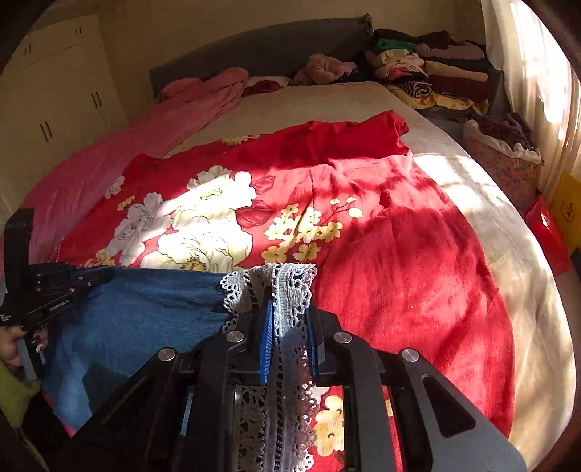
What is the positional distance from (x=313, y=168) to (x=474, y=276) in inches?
10.89

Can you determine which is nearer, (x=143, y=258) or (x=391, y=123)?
(x=143, y=258)

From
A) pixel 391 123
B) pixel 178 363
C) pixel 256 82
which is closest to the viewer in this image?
pixel 178 363

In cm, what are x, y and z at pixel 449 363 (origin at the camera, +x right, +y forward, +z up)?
(11.7, 11.1, -9.1)

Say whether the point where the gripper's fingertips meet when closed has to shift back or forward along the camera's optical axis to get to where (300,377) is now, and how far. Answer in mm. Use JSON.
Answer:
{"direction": "back", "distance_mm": 39}

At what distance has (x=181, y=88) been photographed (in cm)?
99.6

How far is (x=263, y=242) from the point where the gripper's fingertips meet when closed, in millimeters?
136

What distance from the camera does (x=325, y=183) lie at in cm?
30.2

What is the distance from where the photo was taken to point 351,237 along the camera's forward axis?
0.223 m

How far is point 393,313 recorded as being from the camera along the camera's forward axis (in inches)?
5.98

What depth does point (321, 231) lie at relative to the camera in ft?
0.798

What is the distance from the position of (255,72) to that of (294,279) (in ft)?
6.386

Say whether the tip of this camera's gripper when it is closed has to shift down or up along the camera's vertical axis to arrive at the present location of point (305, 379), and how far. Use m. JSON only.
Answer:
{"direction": "down", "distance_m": 0.028}

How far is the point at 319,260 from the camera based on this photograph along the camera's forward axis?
0.700ft

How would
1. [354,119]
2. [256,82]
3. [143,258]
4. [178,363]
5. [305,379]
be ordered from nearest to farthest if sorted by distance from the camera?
[178,363], [305,379], [143,258], [354,119], [256,82]

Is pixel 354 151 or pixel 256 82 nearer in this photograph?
pixel 354 151

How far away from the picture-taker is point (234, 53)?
4.546 feet

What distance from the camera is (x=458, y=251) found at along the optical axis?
182 mm

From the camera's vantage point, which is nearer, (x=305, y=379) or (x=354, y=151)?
(x=305, y=379)

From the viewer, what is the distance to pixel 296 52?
4.317ft

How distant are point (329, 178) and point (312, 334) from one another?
0.265 metres

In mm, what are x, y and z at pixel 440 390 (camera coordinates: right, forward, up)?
(46, 43, -45)

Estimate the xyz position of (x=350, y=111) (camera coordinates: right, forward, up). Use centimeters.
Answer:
(21.1, 64.2, 42.8)

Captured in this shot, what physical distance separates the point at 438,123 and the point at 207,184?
1.408 meters

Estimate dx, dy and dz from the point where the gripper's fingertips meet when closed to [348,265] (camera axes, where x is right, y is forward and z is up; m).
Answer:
(0.052, 0.061, 0.013)

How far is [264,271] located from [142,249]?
0.247 meters

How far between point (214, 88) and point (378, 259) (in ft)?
4.834
